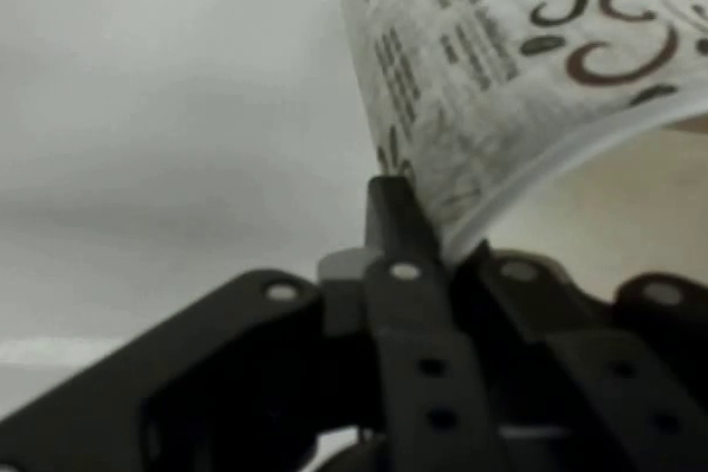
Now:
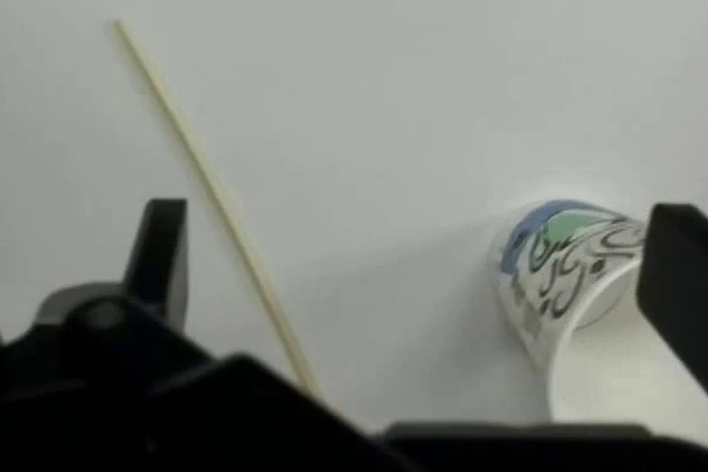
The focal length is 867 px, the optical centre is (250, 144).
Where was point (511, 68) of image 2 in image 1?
out of view
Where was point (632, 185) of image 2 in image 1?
hidden
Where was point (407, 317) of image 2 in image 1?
[196, 114]
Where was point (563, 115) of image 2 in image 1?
out of view
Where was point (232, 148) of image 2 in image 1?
out of view
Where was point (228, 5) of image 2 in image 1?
out of view
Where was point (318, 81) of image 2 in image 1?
out of view
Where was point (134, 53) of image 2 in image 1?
out of view
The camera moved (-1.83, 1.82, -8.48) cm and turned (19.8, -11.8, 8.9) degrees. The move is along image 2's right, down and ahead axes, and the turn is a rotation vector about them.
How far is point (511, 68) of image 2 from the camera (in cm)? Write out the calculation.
In image 1: out of view, so can't triangulate
Estimated depth ~ 36.7 cm
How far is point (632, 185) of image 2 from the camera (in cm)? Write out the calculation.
In image 1: hidden, so can't triangulate
Estimated depth ~ 37.6 cm
